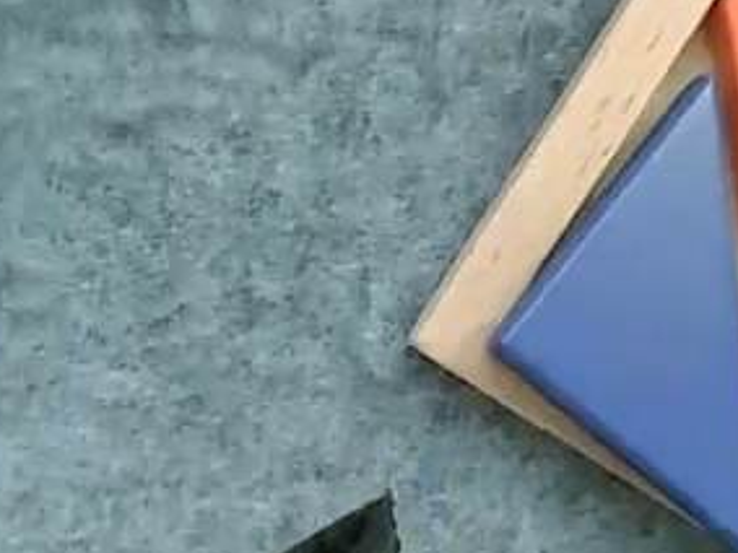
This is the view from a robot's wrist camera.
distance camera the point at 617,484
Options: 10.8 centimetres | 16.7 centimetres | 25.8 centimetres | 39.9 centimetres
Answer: 16.7 centimetres
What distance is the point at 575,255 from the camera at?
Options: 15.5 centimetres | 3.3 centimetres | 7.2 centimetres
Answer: 15.5 centimetres
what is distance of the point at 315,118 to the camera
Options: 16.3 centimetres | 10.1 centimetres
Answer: 16.3 centimetres
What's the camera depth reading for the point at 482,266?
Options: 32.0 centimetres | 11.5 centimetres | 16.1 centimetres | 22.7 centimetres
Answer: 16.1 centimetres
